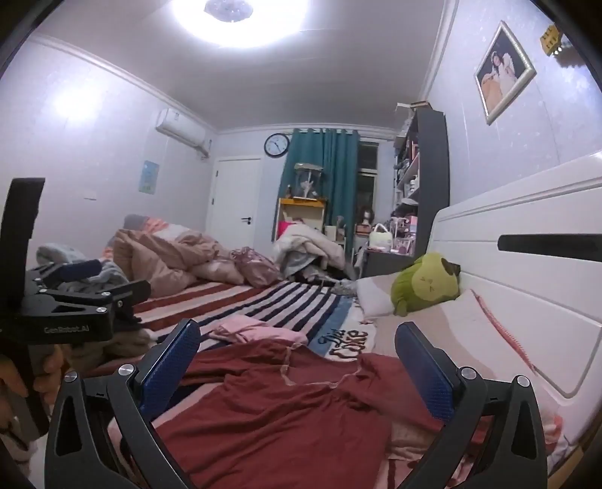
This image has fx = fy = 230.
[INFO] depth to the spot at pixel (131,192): 2.26 m
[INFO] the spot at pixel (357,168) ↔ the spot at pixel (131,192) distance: 3.01 m
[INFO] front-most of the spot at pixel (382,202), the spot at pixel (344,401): the spot at pixel (344,401)
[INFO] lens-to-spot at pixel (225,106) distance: 2.69 m
